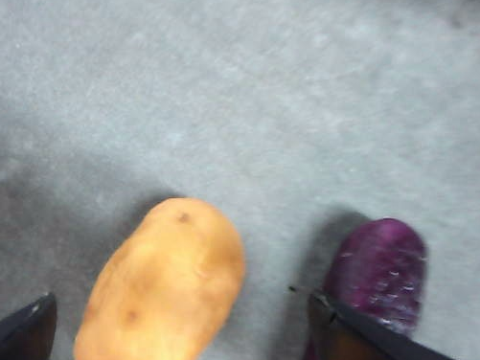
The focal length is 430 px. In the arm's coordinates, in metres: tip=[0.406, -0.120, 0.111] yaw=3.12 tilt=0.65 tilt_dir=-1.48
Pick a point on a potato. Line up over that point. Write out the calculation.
Potato: at (162, 299)
Spot straight below the gripper: (193, 316)
Error right in the image ≈ -0.012 m
Error up in the image ≈ 0.007 m
Image right, in the arm's axes = (cos(yaw), sin(yaw)) = (cos(3.12), sin(3.12)) = (-1.000, 0.022)
Image up, in the arm's axes = (-sin(yaw), cos(yaw)) = (-0.022, -1.000)
Move = error right × image right + error up × image up = -0.012 × (-1.000, 0.022) + 0.007 × (-0.022, -1.000) = (0.012, -0.007) m
Target = tip + move = (0.406, -0.120) + (0.012, -0.007) = (0.418, -0.127) m
Length of the move = √(0.012² + (-0.007)²) = 0.014 m
Already lined up (within 0.02 m)? 0.014 < 0.02, so yes
